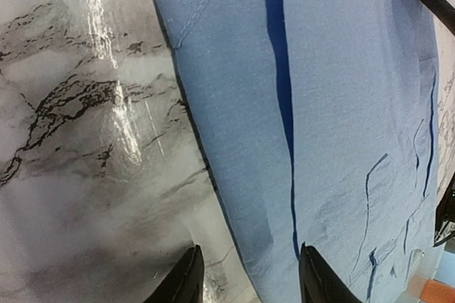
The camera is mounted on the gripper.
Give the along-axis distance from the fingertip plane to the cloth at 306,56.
approximately 4.5 centimetres
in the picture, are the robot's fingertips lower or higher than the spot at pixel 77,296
higher
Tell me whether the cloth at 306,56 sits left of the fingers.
no
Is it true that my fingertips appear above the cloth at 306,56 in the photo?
no
